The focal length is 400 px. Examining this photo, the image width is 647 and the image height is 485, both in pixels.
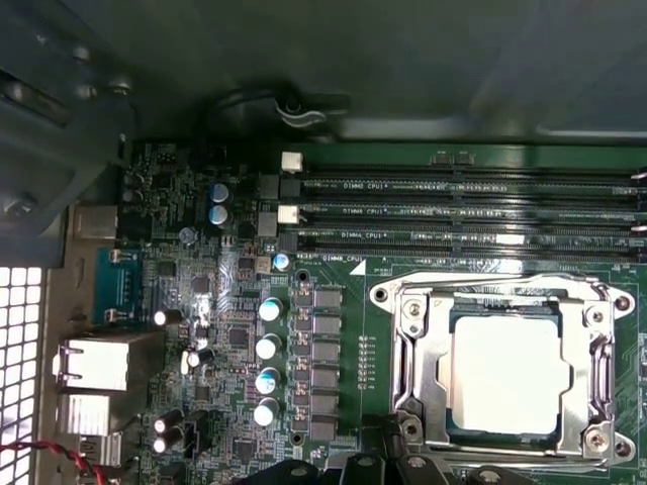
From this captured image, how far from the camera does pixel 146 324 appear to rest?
168 millimetres

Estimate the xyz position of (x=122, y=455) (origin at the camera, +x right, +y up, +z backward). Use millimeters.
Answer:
(-78, -81, -155)

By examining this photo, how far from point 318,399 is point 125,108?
0.127m

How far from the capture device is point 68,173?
0.367 ft

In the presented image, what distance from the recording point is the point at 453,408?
0.497 feet

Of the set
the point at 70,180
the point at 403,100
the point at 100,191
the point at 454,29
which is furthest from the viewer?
the point at 100,191

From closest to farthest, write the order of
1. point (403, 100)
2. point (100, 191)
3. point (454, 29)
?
point (454, 29), point (403, 100), point (100, 191)

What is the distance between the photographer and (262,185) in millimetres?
167

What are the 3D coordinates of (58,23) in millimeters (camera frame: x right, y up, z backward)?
(-61, 51, -92)

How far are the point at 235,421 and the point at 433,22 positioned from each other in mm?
156

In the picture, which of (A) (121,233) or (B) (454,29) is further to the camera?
(A) (121,233)

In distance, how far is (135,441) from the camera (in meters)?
0.164

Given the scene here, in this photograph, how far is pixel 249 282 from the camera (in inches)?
6.58

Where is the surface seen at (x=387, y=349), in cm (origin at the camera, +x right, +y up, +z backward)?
(2.6, -4.1, -16.2)

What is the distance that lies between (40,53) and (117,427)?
4.96 inches

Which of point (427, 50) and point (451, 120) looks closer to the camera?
point (427, 50)

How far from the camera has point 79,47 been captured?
10.0 cm

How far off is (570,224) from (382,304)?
0.080 m

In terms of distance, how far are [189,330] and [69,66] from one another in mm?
105

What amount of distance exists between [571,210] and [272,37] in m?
0.130

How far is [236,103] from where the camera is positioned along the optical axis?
0.133 meters

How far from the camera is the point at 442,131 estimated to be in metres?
0.159
